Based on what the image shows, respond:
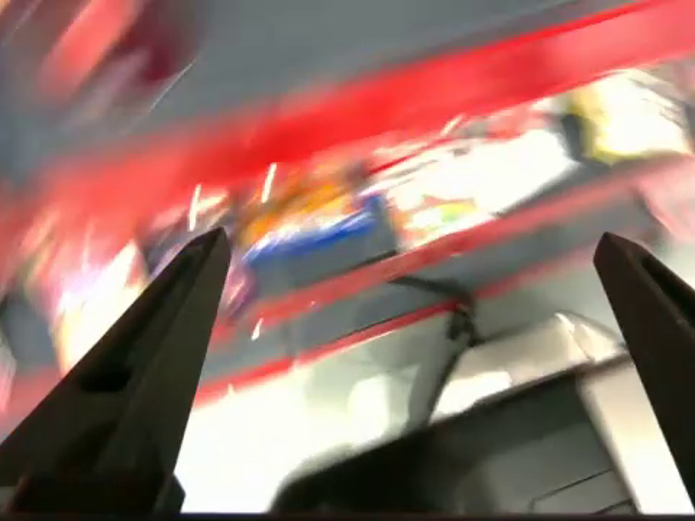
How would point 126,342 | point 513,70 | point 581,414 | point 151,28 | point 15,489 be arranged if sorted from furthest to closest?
point 581,414, point 513,70, point 151,28, point 126,342, point 15,489

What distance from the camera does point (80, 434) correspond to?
72mm

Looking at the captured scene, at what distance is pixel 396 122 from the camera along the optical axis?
24.2 centimetres

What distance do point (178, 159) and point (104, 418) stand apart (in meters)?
0.17

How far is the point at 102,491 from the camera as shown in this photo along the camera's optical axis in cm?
6.5

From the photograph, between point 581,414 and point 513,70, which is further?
point 581,414

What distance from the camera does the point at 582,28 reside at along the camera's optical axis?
0.761 ft

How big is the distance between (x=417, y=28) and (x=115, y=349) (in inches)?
8.11

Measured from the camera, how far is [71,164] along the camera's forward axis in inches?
8.65

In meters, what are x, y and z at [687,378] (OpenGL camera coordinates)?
(0.063, -0.022, -0.083)

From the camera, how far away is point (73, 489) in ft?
0.21

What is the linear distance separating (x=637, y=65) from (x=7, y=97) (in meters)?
0.32

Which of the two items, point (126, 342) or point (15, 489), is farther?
point (126, 342)

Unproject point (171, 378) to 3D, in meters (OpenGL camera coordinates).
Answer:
(-0.034, -0.023, -0.094)

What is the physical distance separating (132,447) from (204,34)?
21.2 cm

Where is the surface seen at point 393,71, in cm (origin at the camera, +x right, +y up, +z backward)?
(2.2, 8.9, -22.5)

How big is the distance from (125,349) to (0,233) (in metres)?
0.20

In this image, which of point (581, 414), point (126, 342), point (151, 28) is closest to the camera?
point (126, 342)

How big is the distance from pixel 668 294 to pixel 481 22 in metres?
0.18

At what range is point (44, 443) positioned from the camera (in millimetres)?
70

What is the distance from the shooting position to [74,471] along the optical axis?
0.07m

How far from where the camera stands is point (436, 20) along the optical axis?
0.755 feet

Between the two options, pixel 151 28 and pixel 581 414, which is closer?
pixel 151 28
